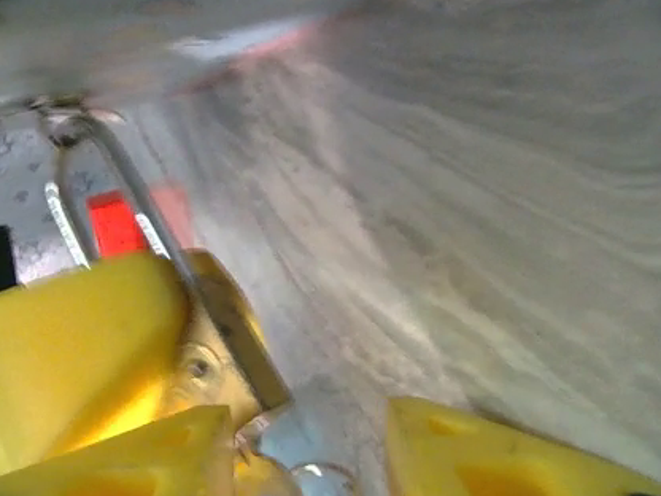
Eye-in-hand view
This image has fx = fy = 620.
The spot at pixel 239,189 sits 18 centimeters from the camera.
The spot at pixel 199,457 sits 7 centimeters from the camera.
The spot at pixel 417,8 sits 8 centimeters from the camera.
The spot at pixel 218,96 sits 17 centimeters from the camera.
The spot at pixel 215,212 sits 21 centimeters from the camera.
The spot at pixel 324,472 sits 18 centimeters from the camera.
